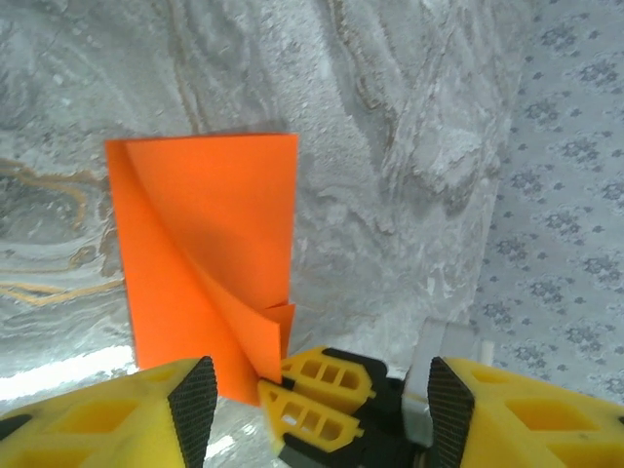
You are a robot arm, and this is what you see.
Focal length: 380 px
Could you check which is nearer to the camera, the point at (232, 398) or the point at (11, 356)?
point at (11, 356)
What's the depth to the point at (347, 136), in millimetres? Number only.
254
Checking: how far is the point at (268, 31) from my camera right now, in millimetres? Number only.
184
